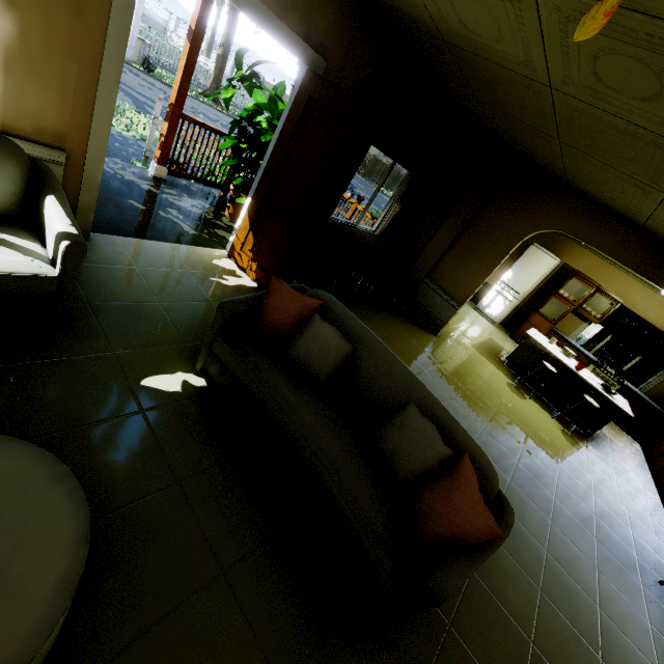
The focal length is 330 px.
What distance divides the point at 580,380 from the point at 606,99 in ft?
17.6

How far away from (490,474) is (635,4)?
2196mm

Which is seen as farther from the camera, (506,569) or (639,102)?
(506,569)

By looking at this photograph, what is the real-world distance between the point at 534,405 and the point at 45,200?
6879 mm

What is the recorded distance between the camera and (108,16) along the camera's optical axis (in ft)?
6.91

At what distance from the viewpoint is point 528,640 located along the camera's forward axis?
218 cm

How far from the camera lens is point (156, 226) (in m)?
3.71

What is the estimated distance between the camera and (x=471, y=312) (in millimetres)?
8938

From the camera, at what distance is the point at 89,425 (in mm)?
1773

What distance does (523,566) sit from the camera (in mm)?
2672

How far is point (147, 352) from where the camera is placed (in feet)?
7.68

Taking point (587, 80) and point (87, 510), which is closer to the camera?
point (87, 510)

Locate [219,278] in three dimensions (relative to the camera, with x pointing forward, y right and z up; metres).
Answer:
(3.58, -1.21, 0.58)

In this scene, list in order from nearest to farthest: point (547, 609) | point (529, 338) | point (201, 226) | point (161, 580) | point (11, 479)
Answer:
point (11, 479), point (161, 580), point (547, 609), point (201, 226), point (529, 338)

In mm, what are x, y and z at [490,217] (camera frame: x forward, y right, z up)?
(5195, 2476, 1794)

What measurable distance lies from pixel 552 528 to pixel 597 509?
1362mm

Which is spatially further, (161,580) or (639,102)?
(639,102)

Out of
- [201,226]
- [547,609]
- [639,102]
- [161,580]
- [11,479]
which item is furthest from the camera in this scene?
[201,226]

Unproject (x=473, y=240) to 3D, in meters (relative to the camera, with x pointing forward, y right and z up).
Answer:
(5.37, 2.29, 1.48)

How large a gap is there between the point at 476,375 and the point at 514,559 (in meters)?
3.16

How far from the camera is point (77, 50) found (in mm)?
2123

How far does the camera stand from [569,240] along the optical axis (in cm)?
863

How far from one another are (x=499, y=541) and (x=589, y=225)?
15.0 ft
